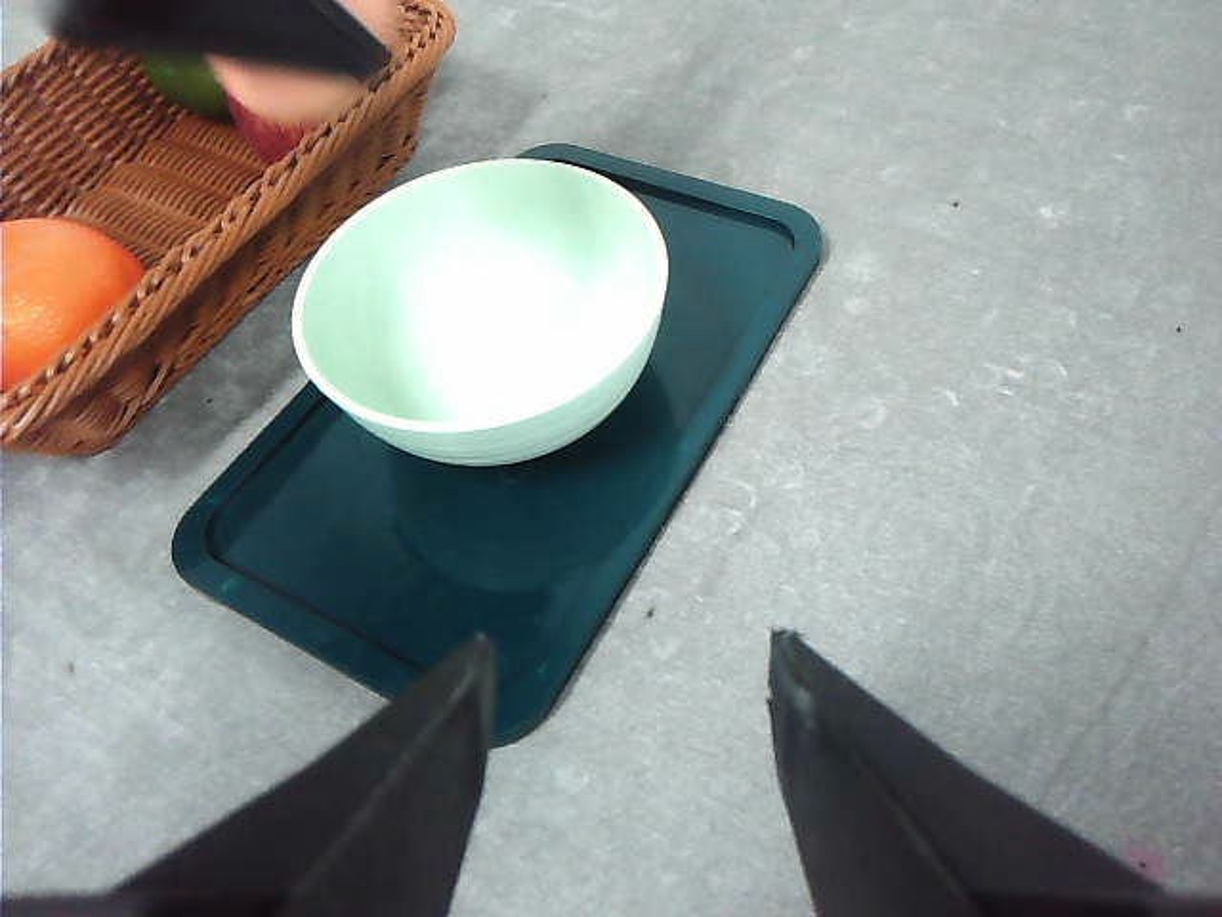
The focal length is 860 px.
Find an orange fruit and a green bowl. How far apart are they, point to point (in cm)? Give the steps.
Orange fruit: at (58, 287), depth: about 32.5 cm
Green bowl: at (480, 306), depth: about 35.5 cm
Offset in the image plane: about 15.3 cm
Depth offset = 35.5 - 32.5 = 3.0 cm
Total distance = sqrt(offset in the image plane^2 + depth offset^2) = sqrt(15.3^2 + 3.0^2) = 15.6 cm
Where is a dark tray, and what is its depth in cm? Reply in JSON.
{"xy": [575, 554], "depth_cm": 30.7}
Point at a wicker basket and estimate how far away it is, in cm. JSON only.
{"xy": [172, 184], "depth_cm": 44.7}
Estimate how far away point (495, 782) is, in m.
0.27
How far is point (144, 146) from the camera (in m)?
0.47
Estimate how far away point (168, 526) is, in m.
0.34
